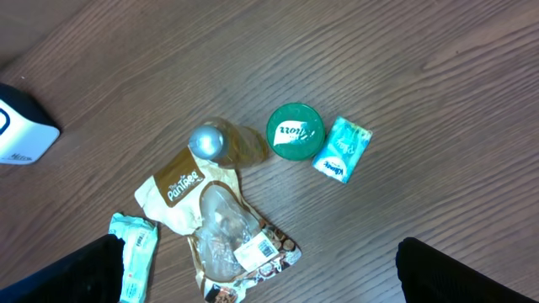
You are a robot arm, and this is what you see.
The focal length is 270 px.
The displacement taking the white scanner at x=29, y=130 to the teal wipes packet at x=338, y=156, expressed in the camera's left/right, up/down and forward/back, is 17.7 inches to the right, 1.5 inches down and 2.2 inches back.
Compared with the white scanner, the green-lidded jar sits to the right in the photo.
